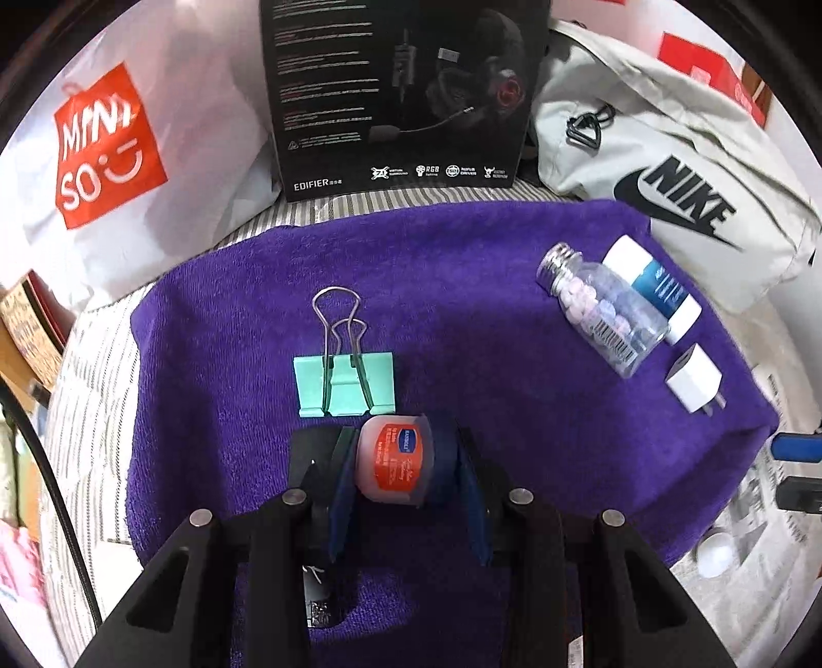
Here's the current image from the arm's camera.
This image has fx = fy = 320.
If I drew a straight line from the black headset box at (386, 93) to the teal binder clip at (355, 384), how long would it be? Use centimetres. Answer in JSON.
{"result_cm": 20.6}
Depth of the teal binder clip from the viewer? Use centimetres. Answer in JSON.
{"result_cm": 12.7}
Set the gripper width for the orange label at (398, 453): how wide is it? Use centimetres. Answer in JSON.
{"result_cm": 1.7}
